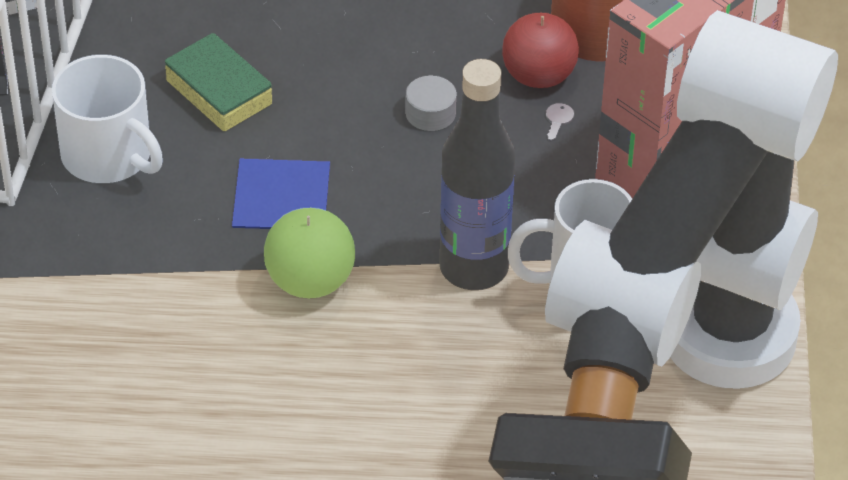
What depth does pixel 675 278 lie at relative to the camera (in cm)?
196.2

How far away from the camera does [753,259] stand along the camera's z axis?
206.1cm

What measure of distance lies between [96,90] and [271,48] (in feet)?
0.596

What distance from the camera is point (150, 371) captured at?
2.168 m

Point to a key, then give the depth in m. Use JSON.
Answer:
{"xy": [558, 118], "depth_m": 2.361}

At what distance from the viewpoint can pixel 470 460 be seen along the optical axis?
6.927ft

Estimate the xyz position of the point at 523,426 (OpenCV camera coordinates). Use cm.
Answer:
(7.4, 13.9, 195.5)

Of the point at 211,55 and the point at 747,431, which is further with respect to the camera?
the point at 211,55

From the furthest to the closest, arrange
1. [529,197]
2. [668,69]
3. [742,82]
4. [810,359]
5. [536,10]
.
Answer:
[810,359] > [536,10] > [529,197] > [668,69] > [742,82]

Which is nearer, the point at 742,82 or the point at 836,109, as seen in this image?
the point at 742,82

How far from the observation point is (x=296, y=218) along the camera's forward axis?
86.18 inches

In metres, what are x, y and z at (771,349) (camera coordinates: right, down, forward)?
(0.284, 0.090, 2.146)

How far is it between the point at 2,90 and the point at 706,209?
0.737m

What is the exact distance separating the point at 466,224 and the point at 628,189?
171 millimetres

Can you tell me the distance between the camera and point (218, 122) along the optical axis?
2.346m

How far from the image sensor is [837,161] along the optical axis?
3166mm

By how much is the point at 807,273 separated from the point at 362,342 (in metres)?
0.991

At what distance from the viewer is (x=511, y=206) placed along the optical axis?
85.86 inches

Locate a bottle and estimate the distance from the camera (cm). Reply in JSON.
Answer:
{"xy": [477, 185], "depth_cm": 213.1}
